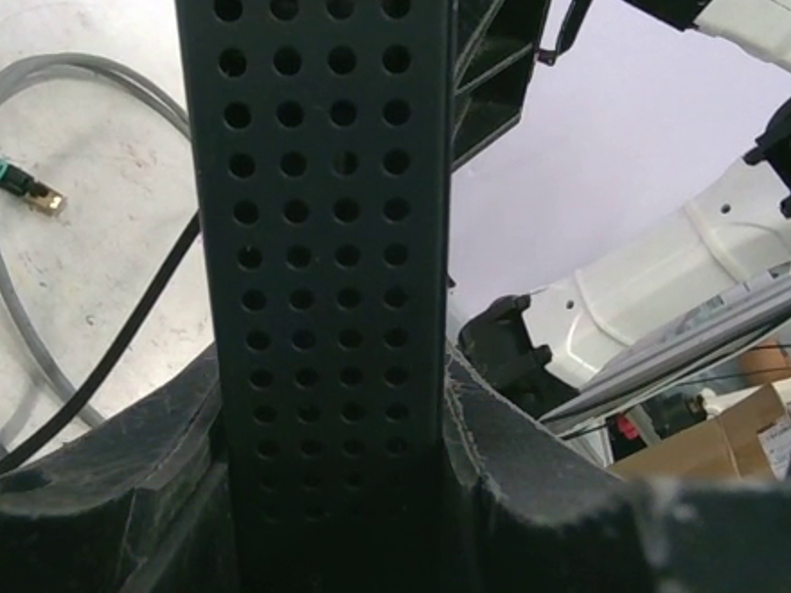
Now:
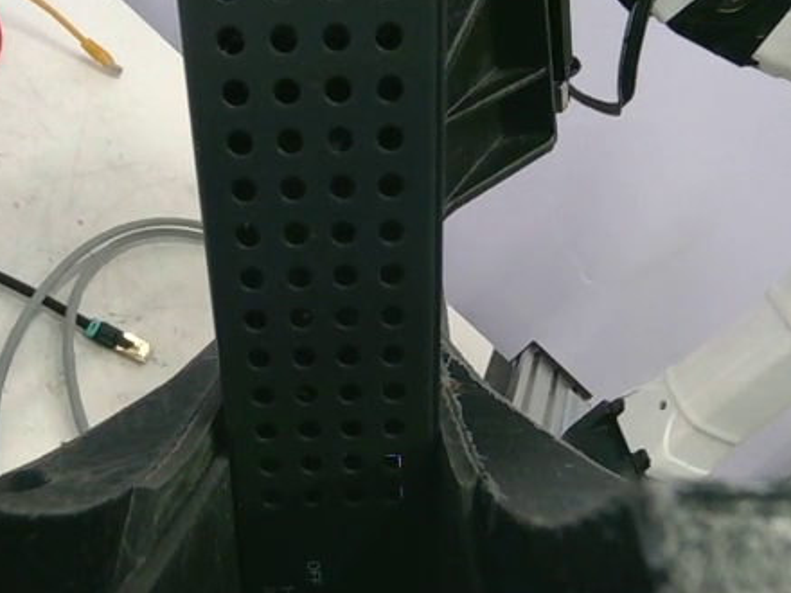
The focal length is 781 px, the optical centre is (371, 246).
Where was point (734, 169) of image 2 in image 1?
[631, 84]
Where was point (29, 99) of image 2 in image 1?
out of view
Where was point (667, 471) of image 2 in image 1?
[566, 369]
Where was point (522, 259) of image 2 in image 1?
hidden
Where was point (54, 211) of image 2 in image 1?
out of view
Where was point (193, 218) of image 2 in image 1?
[87, 53]
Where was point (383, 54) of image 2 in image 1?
moved
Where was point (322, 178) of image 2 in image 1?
moved
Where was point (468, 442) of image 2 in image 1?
on the gripper
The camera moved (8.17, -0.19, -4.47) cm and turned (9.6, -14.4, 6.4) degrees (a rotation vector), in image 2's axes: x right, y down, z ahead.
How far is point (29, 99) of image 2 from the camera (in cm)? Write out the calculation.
Same point in image 1: out of view, so can't triangulate
Depth by eye ≈ 61.1 cm
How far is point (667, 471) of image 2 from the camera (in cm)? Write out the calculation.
Same point in image 1: (566, 369)
Lens distortion: small
Without the rotation = (566, 369) rotated by (-9.6, 14.4, -6.4) degrees = (831, 491)
Parallax in x = 831 - 667 = 164 px
Pixels from centre = 831 - 371 = 460 px
Depth = (focal length * move right - pixels from centre * move ahead) / parallax = (781 * 8.17 - 460 * (-4.47)) / 164 = (6380.77 - (-2056.2)) / 164 = 8436.97 / 164 = 51.4 cm
